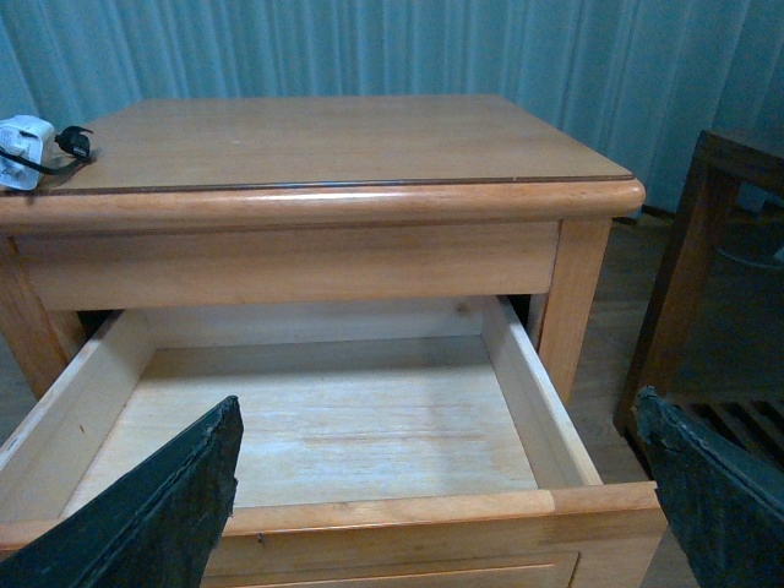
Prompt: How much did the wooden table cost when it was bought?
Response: I can't tell the table's price from a photo.

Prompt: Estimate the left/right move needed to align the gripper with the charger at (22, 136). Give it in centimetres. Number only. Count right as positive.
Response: -24.1

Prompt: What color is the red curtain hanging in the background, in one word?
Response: Blue

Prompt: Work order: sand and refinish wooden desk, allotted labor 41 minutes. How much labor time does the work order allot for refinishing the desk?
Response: 41 minutes

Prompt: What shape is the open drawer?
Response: Rectangular, like a shallow tray

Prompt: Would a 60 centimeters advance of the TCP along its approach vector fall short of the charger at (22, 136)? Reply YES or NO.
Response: NO.

